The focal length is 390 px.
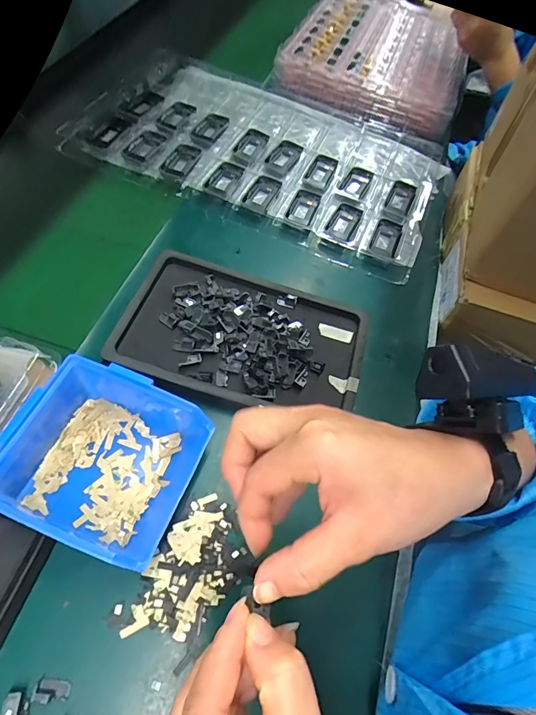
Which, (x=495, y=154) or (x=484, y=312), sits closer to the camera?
(x=484, y=312)

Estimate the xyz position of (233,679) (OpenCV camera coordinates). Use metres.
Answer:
(-0.014, 0.127, 0.155)

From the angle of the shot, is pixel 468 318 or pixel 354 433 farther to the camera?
pixel 468 318

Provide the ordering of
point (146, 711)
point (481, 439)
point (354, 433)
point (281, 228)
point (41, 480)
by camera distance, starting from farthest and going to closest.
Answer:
1. point (281, 228)
2. point (41, 480)
3. point (146, 711)
4. point (481, 439)
5. point (354, 433)

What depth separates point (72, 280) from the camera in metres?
0.467

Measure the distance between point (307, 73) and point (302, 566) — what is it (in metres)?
0.696

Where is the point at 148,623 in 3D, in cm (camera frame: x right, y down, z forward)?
(-8.9, 19.8, 29.3)

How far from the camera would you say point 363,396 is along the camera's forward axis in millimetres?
395

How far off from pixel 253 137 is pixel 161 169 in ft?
0.494

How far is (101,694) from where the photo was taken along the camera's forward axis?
0.896 feet

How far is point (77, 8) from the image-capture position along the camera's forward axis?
3.527 ft

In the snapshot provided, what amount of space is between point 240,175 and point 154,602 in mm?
508

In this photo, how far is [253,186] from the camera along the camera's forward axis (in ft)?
1.788

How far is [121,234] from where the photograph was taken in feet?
1.536

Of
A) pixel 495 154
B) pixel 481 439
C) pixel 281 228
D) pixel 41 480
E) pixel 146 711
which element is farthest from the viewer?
pixel 495 154

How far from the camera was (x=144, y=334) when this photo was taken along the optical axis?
40.6 centimetres

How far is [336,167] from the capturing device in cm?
59.0

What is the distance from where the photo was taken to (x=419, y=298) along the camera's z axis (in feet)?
1.647

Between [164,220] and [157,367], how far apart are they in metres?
0.215

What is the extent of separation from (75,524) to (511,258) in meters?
0.476

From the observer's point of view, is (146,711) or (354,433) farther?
(146,711)

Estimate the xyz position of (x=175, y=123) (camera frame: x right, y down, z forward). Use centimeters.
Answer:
(-14.0, -35.2, 59.3)

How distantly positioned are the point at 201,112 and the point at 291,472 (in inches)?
24.22
